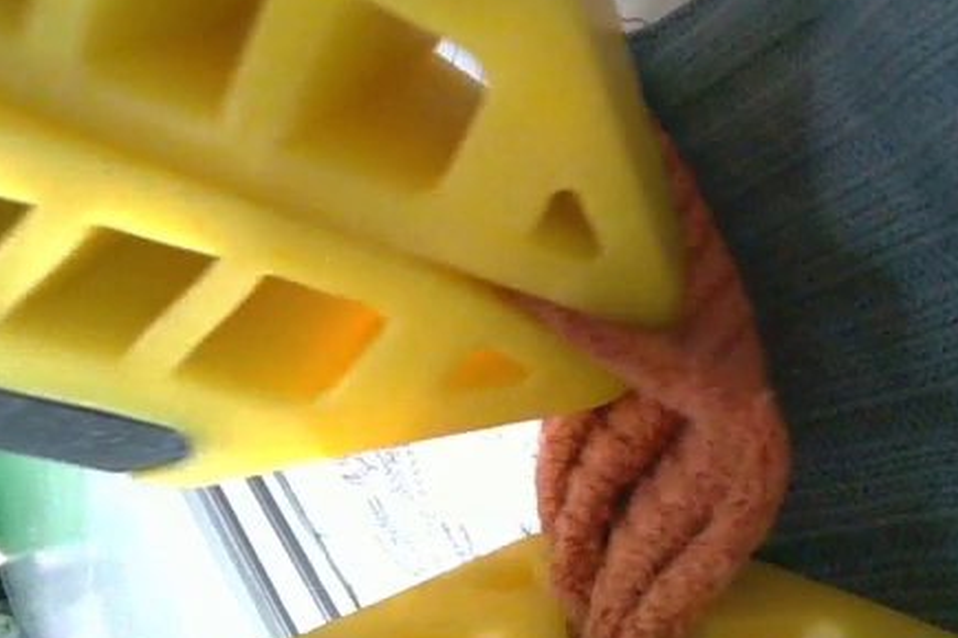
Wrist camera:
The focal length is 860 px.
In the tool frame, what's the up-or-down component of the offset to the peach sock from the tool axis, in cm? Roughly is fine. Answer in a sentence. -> In gripper coordinates, the vertical delta from the gripper's pointing axis to the peach sock is 2 centimeters up.
